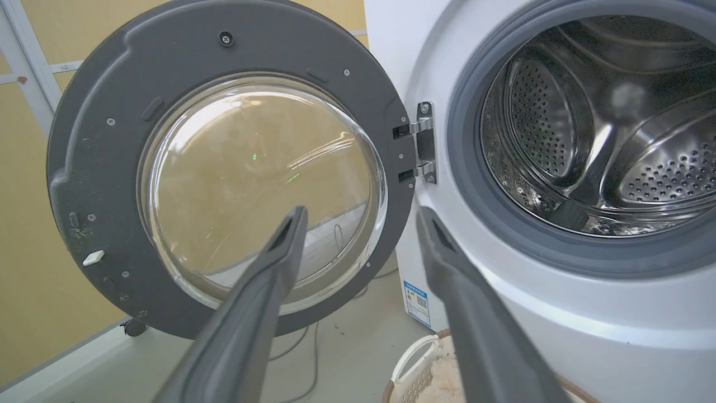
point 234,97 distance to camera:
12.2 inches.
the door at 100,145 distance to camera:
10.6 inches.
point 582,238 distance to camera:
14.6 inches.
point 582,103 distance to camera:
22.8 inches.
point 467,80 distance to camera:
14.8 inches.
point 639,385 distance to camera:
13.0 inches.
